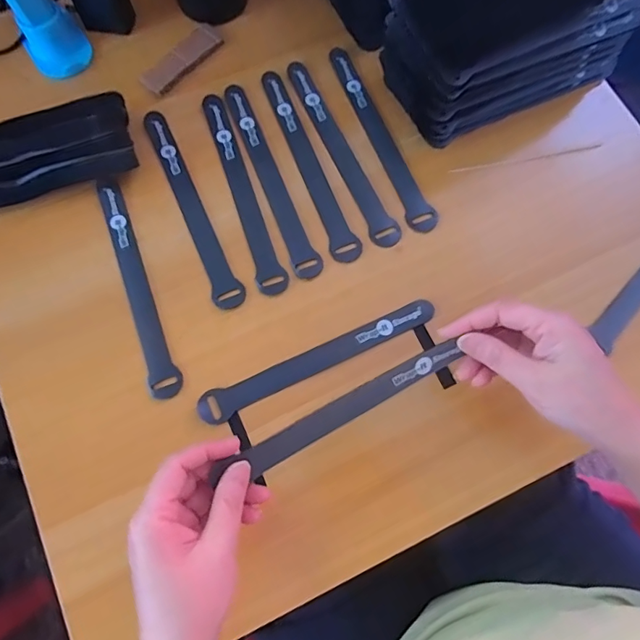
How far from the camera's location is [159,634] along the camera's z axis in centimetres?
24.5

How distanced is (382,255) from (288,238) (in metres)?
0.081

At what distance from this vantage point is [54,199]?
44.7 cm

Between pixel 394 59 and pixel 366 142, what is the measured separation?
0.071 meters

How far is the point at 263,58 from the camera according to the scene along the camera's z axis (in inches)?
18.14

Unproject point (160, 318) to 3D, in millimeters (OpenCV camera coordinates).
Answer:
(-130, -1, 381)

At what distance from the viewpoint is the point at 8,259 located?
41.2 cm

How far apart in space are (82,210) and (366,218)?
0.272 meters

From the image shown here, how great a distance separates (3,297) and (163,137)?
196 millimetres

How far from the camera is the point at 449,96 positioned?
371mm

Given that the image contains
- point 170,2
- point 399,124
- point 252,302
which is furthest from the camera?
point 170,2

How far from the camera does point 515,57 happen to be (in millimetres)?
370

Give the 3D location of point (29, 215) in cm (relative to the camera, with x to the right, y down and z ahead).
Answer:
(-27.0, -9.7, 43.6)

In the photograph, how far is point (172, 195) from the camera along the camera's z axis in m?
0.416

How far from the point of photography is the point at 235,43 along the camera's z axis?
467mm

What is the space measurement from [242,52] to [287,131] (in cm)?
10.4

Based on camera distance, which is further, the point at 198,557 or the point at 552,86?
the point at 552,86

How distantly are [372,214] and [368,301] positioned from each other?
7.9 centimetres

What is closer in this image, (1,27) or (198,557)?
(198,557)

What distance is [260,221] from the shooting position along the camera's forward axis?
0.405 m

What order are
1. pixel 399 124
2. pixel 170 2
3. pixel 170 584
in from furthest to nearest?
pixel 170 2
pixel 399 124
pixel 170 584

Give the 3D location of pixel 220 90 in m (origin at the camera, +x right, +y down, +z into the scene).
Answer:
(-0.095, -0.219, 0.447)

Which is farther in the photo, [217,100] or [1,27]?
[1,27]
